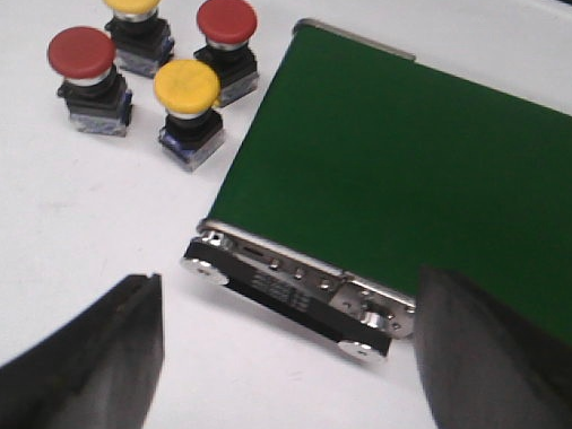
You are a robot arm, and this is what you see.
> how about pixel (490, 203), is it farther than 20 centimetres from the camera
yep
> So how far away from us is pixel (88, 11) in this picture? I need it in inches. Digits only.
16.8
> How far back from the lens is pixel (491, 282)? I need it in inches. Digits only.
11.7
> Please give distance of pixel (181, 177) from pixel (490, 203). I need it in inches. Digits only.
7.7
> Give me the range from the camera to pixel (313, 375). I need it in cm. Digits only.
33.9
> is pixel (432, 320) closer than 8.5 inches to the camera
yep
